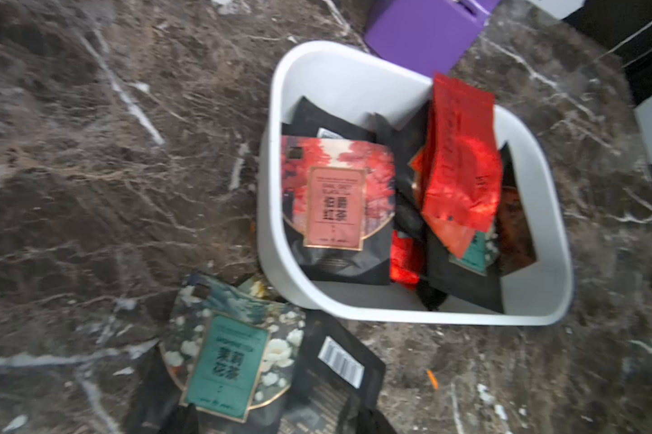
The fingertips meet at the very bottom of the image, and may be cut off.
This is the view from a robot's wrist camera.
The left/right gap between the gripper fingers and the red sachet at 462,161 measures 12 cm to the right.
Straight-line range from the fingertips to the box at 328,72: 21 cm.
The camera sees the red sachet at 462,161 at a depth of 21 cm.
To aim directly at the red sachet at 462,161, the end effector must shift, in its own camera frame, up.
